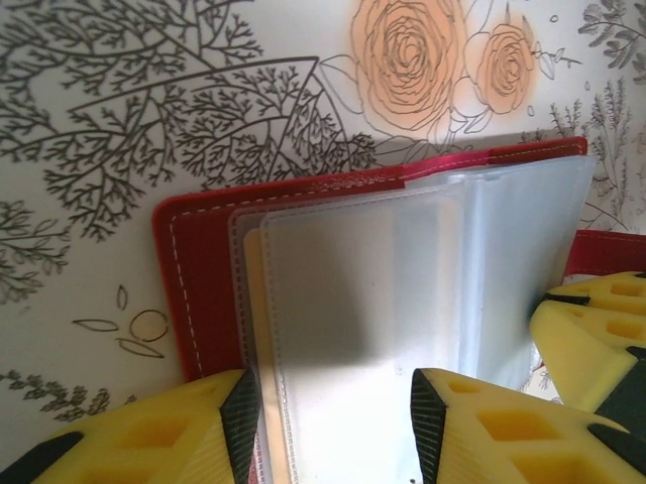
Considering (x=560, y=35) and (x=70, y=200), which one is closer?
(x=70, y=200)

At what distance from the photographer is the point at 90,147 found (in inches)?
2.67

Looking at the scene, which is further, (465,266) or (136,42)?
(465,266)

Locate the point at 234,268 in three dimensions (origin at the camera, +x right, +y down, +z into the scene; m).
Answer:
(-0.019, 0.005, 0.082)

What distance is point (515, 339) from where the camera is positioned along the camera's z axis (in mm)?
151

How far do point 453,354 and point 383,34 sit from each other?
0.317ft

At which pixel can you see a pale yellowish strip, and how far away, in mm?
[253, 303], 86 mm

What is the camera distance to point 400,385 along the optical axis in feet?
0.367

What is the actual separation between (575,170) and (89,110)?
5.97 inches

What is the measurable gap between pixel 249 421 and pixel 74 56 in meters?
0.078

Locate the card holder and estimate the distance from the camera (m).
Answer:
(192, 282), 0.081 m

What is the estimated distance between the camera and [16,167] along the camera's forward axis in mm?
63

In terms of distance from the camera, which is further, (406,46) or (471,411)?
(406,46)

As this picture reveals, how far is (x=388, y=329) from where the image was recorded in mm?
104

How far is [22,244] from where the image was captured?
66mm

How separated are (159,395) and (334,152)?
0.213 ft

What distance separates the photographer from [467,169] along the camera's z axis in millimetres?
115

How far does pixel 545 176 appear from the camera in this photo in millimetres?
132

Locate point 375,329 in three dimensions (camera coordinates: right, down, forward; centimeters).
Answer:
(1.3, 2.2, 10.2)
